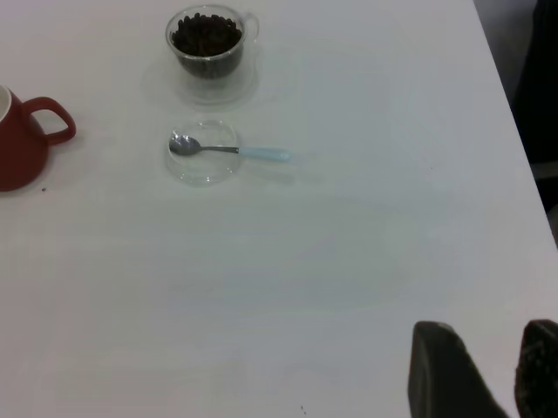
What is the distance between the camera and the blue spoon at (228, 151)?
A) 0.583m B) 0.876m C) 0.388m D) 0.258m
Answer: A) 0.583m
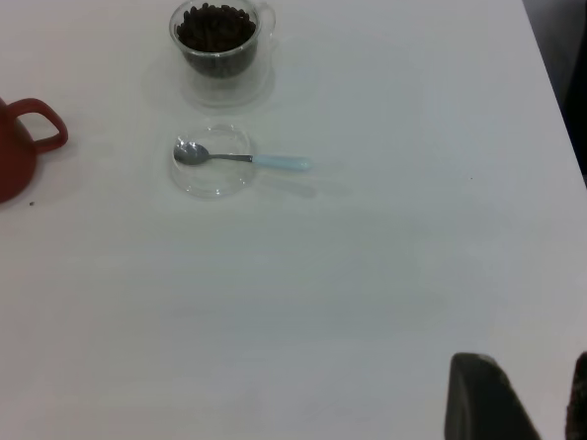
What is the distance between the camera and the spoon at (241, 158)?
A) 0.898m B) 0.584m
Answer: B) 0.584m
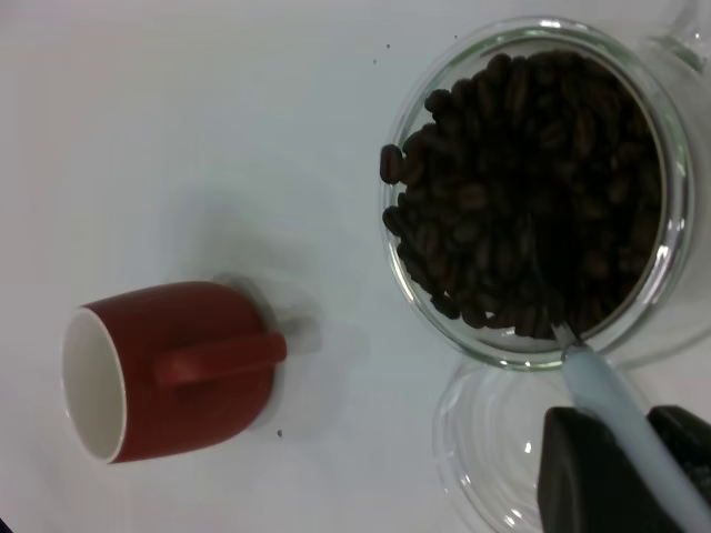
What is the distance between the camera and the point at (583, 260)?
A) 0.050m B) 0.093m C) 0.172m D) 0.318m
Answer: C) 0.172m
